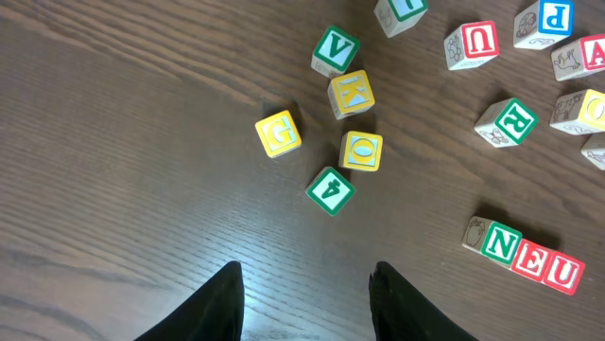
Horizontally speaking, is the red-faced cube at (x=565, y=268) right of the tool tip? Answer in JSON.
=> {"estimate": true}
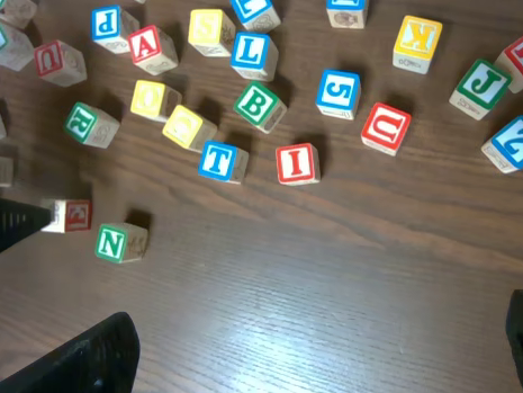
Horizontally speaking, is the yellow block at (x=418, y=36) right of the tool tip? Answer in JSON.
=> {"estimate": true}
